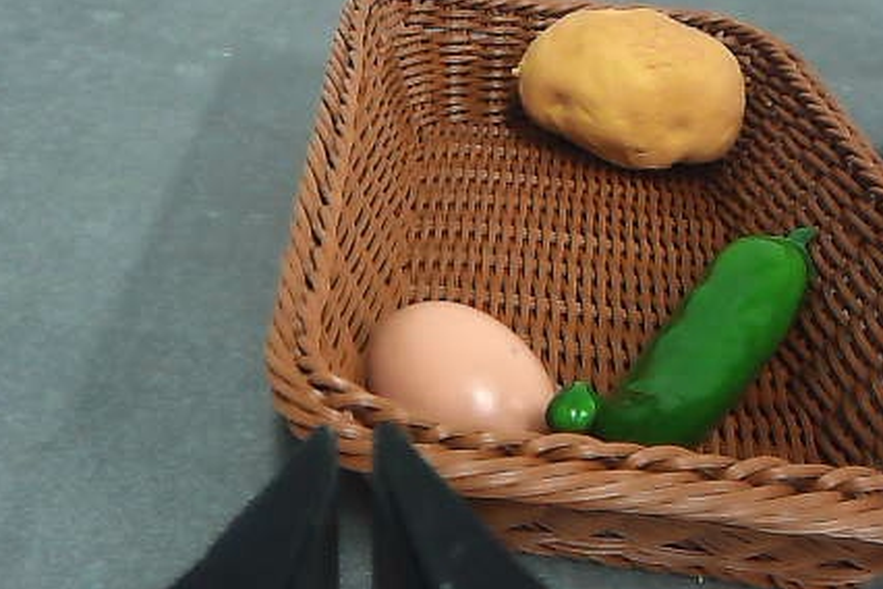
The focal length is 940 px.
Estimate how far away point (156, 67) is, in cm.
47.6
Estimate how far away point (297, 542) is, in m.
0.090
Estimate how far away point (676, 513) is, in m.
0.195
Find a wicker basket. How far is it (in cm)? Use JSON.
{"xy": [361, 173], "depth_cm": 31.2}
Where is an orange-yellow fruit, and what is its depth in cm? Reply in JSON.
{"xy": [631, 88], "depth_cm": 37.1}
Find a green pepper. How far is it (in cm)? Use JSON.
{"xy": [703, 339], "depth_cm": 27.5}
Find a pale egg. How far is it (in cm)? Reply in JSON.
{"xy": [463, 370], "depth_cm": 24.0}
